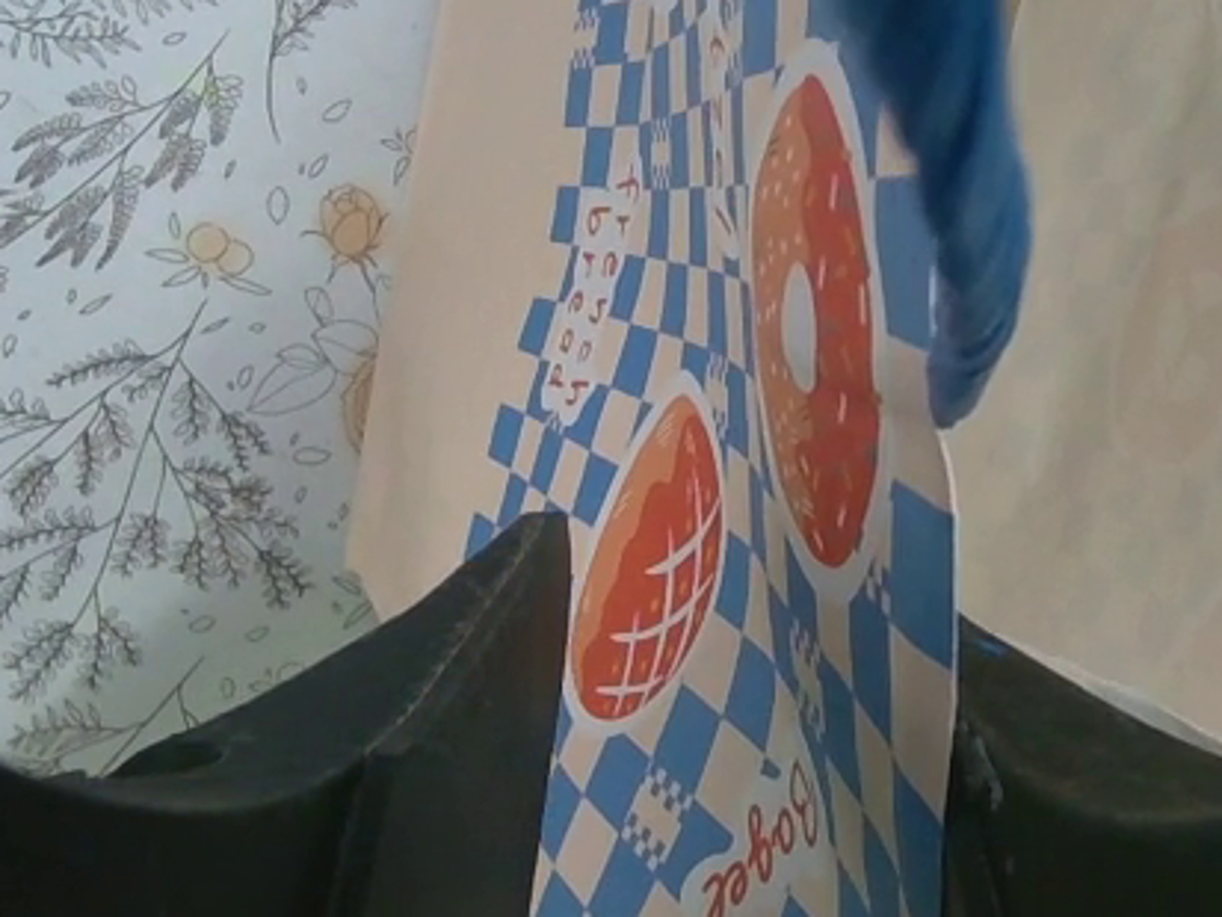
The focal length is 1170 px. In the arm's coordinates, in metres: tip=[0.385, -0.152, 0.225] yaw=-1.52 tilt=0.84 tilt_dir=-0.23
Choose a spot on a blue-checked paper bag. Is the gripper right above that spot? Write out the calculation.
Blue-checked paper bag: at (658, 329)
Going straight down, the gripper lands at: (639, 509)
Offset right in the image ≈ 0.006 m
Offset up in the image ≈ 0.027 m
Image right, in the arm's axes = (cos(yaw), sin(yaw)) = (cos(-1.52), sin(-1.52)) = (0.051, -0.999)
Image up, in the arm's axes = (-sin(yaw), cos(yaw)) = (0.999, 0.051)
Move = offset right · image right + offset up · image up = 0.006 · (0.051, -0.999) + 0.027 · (0.999, 0.051) = (0.027, -0.005) m
New position = tip + move = (0.385, -0.152) + (0.027, -0.005) = (0.412, -0.157) m
Length of the move = √(0.027² + (-0.005)²) = 0.027 m
Lined up (within 0.02 m)? 0.027 ≥ 0.02, so no
